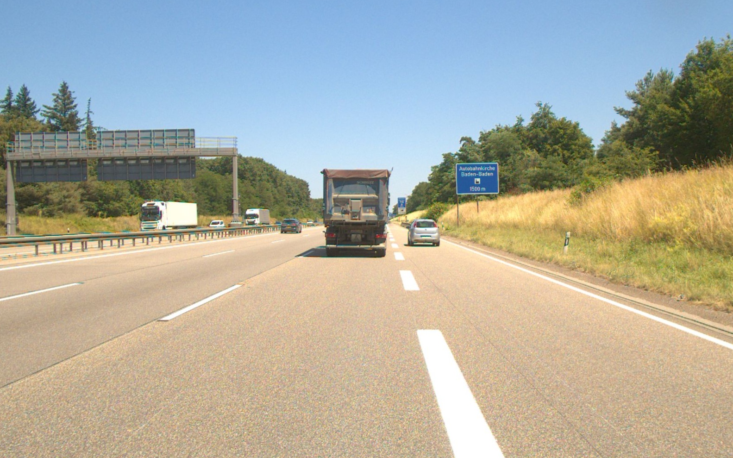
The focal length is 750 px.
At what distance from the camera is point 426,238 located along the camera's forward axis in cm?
4081

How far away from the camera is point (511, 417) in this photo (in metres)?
5.75

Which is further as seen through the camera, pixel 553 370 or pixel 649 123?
pixel 649 123

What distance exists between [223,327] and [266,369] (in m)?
2.98

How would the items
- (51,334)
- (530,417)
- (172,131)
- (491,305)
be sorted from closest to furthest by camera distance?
(530,417) < (51,334) < (491,305) < (172,131)

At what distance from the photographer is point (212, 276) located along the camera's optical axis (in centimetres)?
1991

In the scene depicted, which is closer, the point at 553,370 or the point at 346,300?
the point at 553,370

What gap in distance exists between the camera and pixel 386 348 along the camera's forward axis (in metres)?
8.92

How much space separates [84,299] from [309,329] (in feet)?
19.3

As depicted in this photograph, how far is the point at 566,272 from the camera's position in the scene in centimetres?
2161

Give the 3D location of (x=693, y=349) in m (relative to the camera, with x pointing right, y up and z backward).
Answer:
(3.92, -1.38, -8.94)

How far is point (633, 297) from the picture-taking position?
1505 centimetres

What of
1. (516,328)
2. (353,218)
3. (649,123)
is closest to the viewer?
(516,328)

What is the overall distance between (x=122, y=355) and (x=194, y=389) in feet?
6.99

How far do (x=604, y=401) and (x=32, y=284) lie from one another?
1471 centimetres

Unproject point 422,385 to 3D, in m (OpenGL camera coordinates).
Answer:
(0.51, -1.37, -6.90)

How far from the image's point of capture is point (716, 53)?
2232 inches

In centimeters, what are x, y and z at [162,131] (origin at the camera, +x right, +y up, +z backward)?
(-1939, 888, -7133)

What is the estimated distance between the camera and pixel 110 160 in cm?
7143

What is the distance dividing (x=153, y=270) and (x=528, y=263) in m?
12.6

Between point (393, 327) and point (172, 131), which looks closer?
point (393, 327)

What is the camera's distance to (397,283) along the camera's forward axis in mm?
18158

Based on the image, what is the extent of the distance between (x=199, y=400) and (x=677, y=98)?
2286 inches
